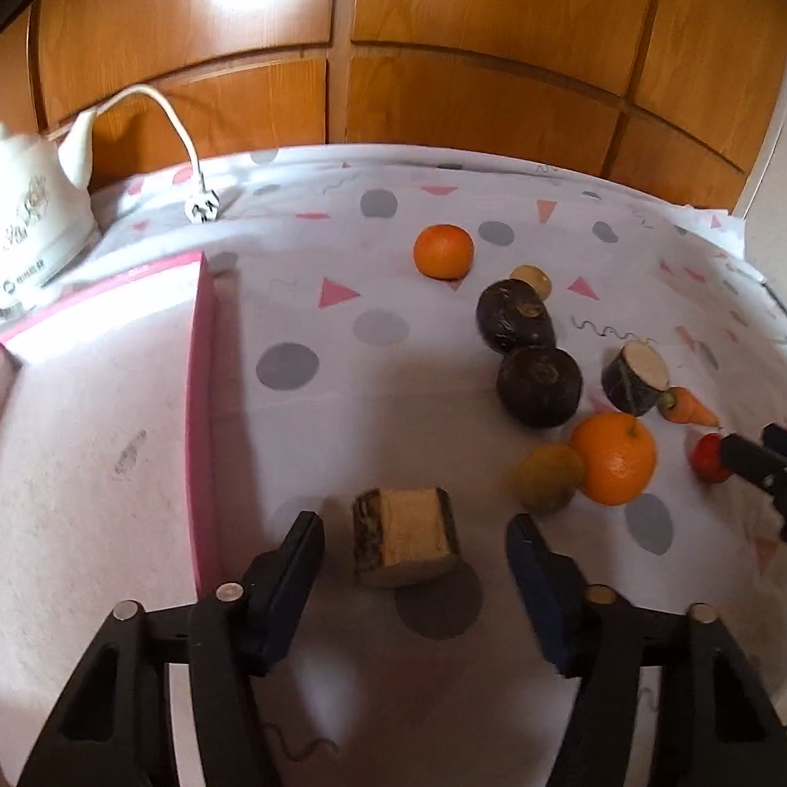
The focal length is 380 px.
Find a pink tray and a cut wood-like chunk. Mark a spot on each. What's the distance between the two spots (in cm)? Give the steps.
Pink tray: pixel (203, 385), depth ~ 14.7 cm
Cut wood-like chunk: pixel (404, 538), depth ~ 10.2 cm
Gap in the image plane ~ 10.2 cm
Depth gap = 14.7 - 10.2 = 4.5 cm
Straight-line distance = sqrt(gap in the image plane**2 + depth gap**2) = sqrt(10.2**2 + 4.5**2) = 11.1 cm
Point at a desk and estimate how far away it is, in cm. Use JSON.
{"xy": [319, 312], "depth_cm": 19.8}
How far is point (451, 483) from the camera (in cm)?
14.7
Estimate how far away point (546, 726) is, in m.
0.091
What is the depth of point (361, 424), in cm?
15.8
